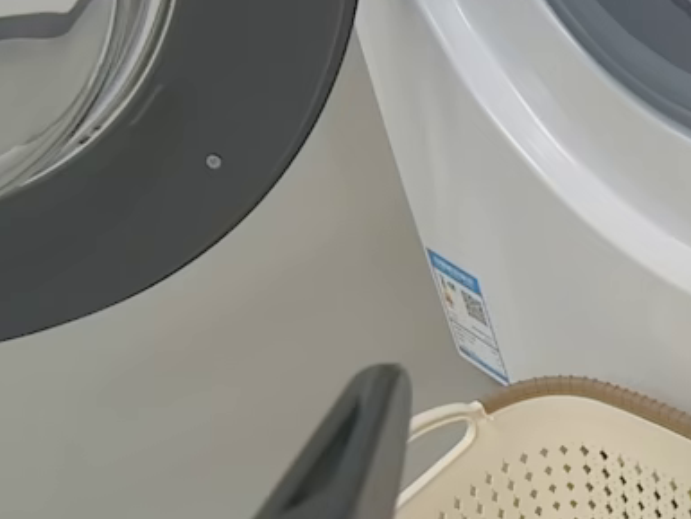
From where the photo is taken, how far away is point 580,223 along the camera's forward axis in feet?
1.47

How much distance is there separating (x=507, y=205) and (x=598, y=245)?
0.08 meters

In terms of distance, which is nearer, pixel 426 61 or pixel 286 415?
pixel 426 61

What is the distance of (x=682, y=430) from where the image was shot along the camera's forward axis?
1.428 feet

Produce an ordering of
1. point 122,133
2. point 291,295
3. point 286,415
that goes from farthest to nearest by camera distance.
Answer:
point 291,295 → point 286,415 → point 122,133

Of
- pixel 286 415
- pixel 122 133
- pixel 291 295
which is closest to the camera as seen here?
pixel 122 133

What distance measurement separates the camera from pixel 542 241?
0.49m

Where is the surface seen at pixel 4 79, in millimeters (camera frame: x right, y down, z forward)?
(-153, -82, 447)

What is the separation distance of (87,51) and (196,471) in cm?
36.9

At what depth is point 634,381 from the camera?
0.48 m

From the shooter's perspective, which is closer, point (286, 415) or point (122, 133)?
point (122, 133)

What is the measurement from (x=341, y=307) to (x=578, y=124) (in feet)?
1.40

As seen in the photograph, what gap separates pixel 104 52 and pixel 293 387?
37.5cm

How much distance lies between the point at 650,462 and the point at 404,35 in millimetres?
279

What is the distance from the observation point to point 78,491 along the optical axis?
0.73 metres

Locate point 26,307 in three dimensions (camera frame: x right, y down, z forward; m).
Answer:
(-0.165, 0.027, 0.516)

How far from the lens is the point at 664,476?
1.505ft

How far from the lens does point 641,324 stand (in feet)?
1.47

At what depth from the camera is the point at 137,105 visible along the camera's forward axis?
46.1 cm

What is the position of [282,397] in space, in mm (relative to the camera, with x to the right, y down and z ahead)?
(-47, 115, 747)

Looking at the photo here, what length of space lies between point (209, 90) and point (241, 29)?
0.118ft

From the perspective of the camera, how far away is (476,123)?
485mm
